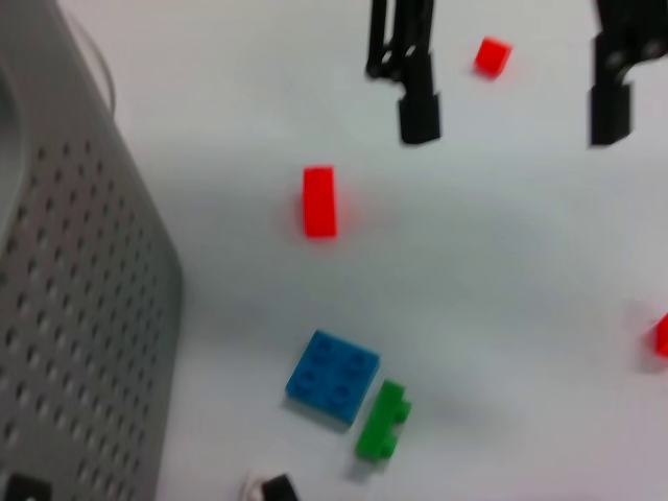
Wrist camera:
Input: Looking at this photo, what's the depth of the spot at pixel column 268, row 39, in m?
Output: The depth is 0.406m.
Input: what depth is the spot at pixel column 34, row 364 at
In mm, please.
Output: That's 167mm.
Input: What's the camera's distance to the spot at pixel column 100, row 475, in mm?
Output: About 207mm.
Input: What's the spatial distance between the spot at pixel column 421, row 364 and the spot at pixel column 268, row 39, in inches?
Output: Close to 9.4in.
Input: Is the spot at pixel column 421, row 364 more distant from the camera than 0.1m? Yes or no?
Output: yes
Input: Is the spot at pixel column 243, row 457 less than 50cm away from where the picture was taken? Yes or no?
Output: yes
